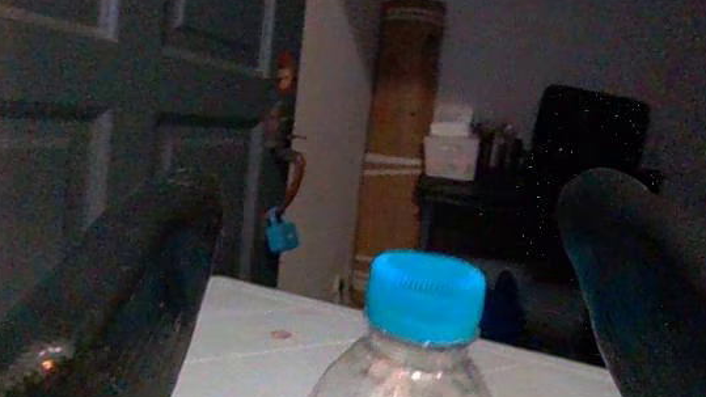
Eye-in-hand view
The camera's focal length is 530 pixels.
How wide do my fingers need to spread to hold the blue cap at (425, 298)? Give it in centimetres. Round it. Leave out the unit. 3
